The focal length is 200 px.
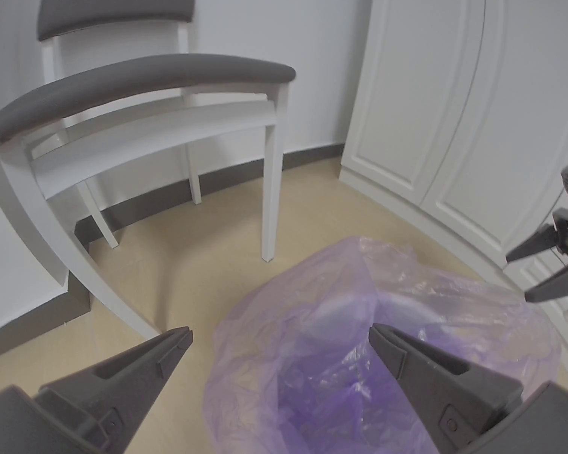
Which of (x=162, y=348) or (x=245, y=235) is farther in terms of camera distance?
(x=245, y=235)

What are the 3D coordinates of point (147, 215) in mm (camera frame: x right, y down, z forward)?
(-485, -44, 604)

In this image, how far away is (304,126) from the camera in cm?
89.1

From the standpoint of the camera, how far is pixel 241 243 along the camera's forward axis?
0.563 m

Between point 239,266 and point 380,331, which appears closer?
point 380,331

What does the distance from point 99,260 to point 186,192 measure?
0.379 metres

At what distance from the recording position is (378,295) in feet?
0.633

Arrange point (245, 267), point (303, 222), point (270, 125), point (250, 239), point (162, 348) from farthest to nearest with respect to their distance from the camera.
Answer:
point (303, 222) > point (250, 239) > point (245, 267) > point (270, 125) > point (162, 348)

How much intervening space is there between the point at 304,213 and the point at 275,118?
17.64 inches

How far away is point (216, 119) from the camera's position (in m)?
0.216

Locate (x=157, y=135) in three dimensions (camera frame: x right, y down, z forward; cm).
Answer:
(-13.2, -9.8, 17.0)

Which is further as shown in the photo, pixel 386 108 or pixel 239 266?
pixel 386 108

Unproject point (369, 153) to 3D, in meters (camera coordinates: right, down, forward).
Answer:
(0.356, -0.307, 0.755)

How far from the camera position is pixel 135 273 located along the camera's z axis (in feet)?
1.432

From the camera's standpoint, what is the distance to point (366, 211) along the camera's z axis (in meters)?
0.761

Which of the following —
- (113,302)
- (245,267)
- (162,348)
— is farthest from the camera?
(245,267)

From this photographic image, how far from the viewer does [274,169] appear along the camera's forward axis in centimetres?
35.0

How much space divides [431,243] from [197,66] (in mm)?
854

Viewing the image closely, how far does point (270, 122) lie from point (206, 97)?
1.389 feet

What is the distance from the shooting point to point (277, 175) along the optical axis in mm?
366

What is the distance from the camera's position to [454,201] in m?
0.548

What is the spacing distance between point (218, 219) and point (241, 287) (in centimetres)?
27.6

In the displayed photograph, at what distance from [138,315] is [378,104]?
934mm
